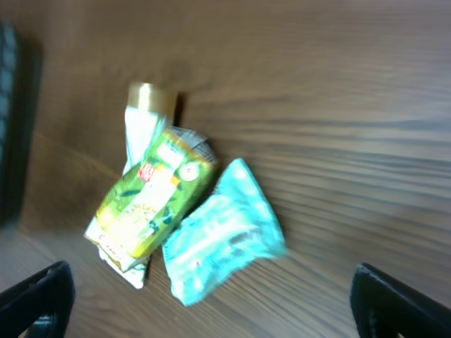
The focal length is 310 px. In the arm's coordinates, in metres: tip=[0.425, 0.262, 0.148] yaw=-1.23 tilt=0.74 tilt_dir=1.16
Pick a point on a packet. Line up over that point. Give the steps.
Packet: pixel (228, 235)
Where the gripper would land: (328, 224)
Gap right in the picture ~ -0.069 m
Gap up in the picture ~ -0.011 m
Picture right, in the arm's axes = (cos(yaw), sin(yaw)) = (cos(-1.23), sin(-1.23)) = (0.334, -0.942)
Picture up, in the arm's axes = (-sin(yaw), cos(yaw)) = (0.942, 0.334)
Move = gap right * picture right + gap up * picture up = -0.069 * (0.334, -0.942) + (-0.011) * (0.942, 0.334) = (-0.033, 0.061) m
New position = tip + move = (0.425, 0.262) + (-0.033, 0.061) = (0.392, 0.323) m
Distance to move = sqrt((-0.033)**2 + 0.061**2) = 0.069 m
Lined up already (within 0.02 m)? 0.069 >= 0.02, so no
